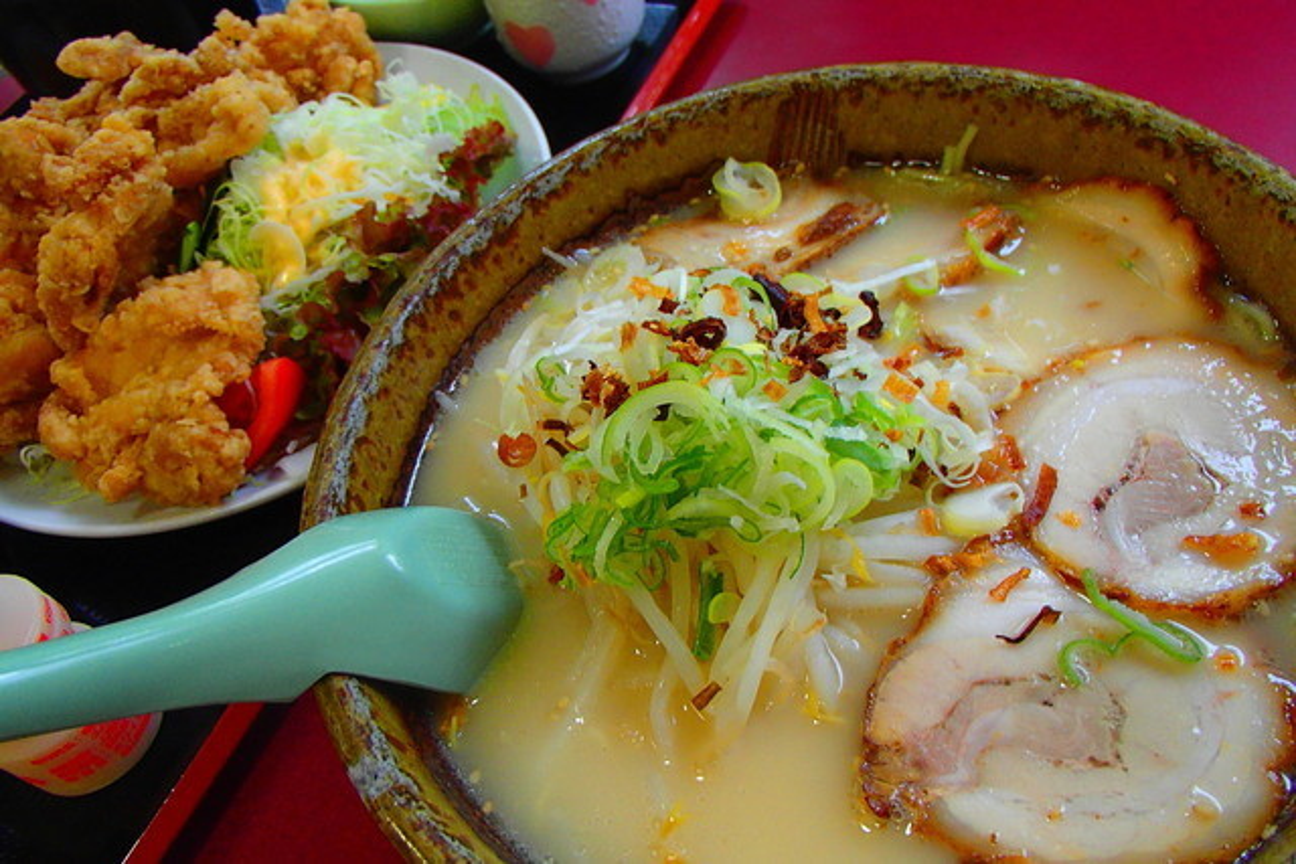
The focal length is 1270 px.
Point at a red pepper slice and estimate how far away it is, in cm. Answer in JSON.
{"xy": [272, 401], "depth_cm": 35.1}
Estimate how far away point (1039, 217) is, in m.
0.31
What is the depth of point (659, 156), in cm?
31.4
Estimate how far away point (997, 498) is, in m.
0.26
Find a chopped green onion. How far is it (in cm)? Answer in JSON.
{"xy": [1137, 630], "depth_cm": 23.8}
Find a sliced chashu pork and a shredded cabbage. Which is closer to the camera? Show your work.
Sliced chashu pork: at (772, 235), depth: about 31.4 cm
Shredded cabbage: at (337, 183), depth: about 39.4 cm
Depths: 31.4 < 39.4
Answer: sliced chashu pork
